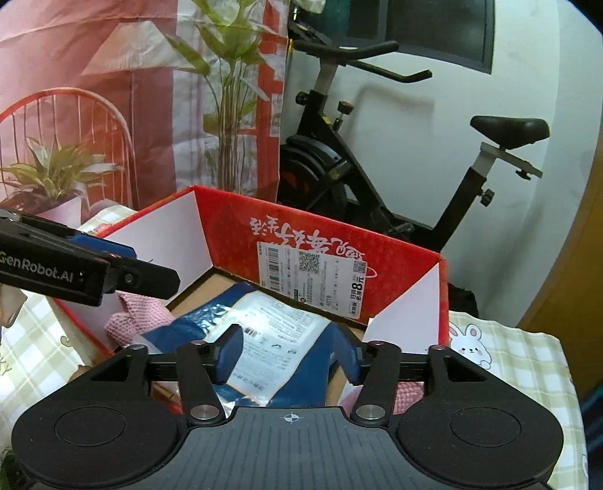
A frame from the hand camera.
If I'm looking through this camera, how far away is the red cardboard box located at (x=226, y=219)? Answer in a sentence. From the viewpoint of this photo, the red cardboard box located at (x=226, y=219) is 33.1 cm away.
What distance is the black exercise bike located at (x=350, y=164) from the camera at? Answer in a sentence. The scene depth at the black exercise bike located at (x=350, y=164) is 89.1 cm.
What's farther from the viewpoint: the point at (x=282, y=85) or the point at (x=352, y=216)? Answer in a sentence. Between the point at (x=282, y=85) and the point at (x=352, y=216), the object deeper in the scene is the point at (x=352, y=216).
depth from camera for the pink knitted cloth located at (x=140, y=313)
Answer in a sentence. The distance between the lens and the pink knitted cloth located at (x=140, y=313) is 23.9 cm.
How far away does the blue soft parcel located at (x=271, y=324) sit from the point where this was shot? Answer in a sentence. The camera's distance to the blue soft parcel located at (x=271, y=324) comes out to 26.6 cm.
